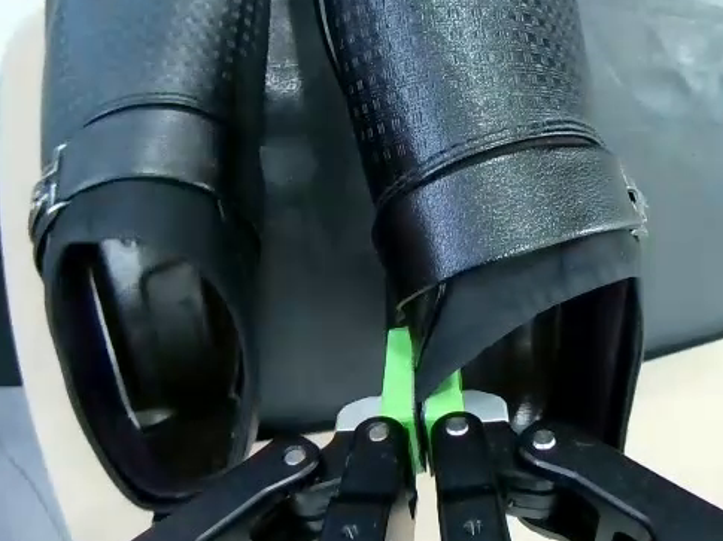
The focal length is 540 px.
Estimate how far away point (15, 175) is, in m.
0.268
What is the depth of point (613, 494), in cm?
8.3
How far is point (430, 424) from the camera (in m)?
0.115
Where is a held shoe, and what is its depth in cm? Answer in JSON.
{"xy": [492, 102], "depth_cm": 11.6}
